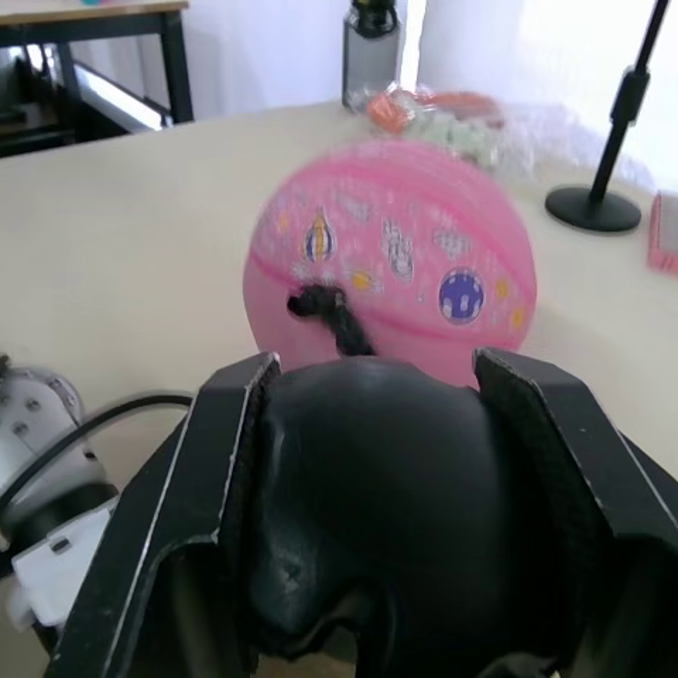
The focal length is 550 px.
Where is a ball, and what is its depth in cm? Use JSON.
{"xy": [394, 222], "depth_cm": 26.8}
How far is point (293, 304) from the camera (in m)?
0.252
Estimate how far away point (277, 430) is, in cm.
7.0
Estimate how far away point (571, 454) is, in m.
0.062
